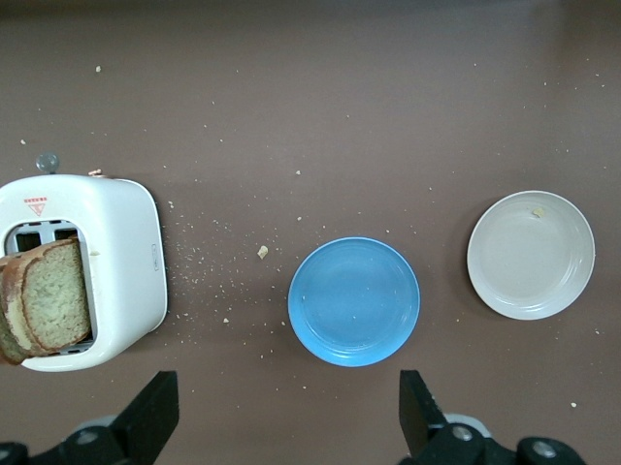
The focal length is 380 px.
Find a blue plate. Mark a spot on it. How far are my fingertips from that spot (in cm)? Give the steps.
Where the fingertips would meet: pixel (290, 378), depth ≈ 16.4 cm
Blue plate: pixel (354, 295), depth ≈ 57.7 cm
Ahead = object depth - fingertip depth = 57.7 - 16.4 = 41.3 cm
Right of the fingertips ≈ 7.3 cm
Down from the fingertips ≈ 2.9 cm
Total distance = √(ahead² + right² + down²) = √(41.3² + 7.3² + 2.9²) = 42.0 cm
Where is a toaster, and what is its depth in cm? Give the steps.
Position in the image: (111, 213)
Edge pixels: (71, 174), (95, 364)
Size in the image = √((95 - 71)² + (364 - 174)²) = 192 px
True size ≈ 21.5 cm
Distance from the camera = focal length · true size / size in the image = 380 · 21.5 / 192 = 42.6 cm
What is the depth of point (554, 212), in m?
0.571
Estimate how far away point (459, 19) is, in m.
0.555
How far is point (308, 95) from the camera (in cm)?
55.8
